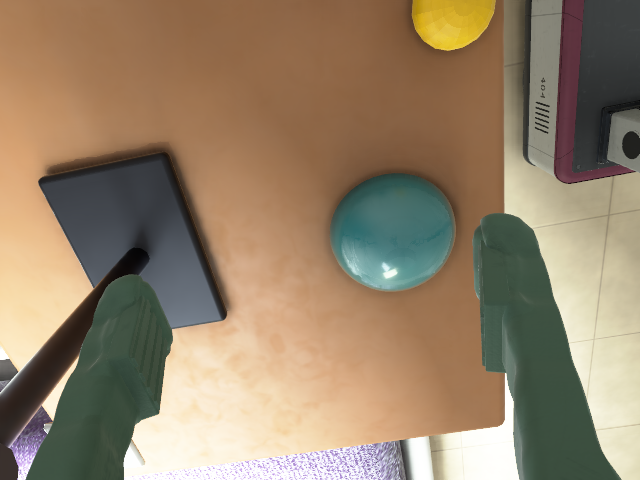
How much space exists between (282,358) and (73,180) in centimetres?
27.4

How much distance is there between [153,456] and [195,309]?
26.2 centimetres

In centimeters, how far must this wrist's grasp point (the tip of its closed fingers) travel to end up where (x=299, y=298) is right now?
29.7

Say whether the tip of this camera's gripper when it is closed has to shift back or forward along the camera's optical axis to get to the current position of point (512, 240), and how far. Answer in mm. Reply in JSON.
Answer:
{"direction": "back", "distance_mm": 25}

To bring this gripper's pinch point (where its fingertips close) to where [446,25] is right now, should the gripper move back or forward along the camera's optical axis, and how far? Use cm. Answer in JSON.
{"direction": "forward", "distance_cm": 13.5}

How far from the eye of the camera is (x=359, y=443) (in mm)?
526

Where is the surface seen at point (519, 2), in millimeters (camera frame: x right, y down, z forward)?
(479, -570, 986)

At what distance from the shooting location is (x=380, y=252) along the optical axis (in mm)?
351

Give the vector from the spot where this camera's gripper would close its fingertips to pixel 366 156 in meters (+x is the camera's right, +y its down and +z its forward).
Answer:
(0.043, -0.087, 0.226)

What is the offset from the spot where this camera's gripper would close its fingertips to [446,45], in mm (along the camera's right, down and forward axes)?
(90, -149, 151)

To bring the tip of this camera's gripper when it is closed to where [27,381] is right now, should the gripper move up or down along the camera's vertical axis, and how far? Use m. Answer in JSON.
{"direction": "down", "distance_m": 0.067}

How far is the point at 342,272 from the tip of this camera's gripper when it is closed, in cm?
28.0

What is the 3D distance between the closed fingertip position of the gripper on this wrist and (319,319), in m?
0.31

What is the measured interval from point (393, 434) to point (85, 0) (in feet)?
1.79

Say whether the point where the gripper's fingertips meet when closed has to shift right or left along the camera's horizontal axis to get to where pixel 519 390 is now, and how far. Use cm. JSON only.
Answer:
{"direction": "right", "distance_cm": 3.8}

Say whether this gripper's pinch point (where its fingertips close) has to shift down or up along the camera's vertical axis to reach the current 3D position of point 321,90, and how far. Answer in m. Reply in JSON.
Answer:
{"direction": "up", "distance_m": 0.136}

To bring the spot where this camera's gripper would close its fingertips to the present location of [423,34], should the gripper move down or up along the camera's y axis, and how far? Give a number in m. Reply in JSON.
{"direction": "up", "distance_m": 0.157}

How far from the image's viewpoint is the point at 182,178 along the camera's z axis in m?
0.37

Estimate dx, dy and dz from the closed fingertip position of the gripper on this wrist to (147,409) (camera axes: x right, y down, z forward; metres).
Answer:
(-0.043, 0.031, -0.027)

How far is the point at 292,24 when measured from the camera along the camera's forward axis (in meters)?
0.32
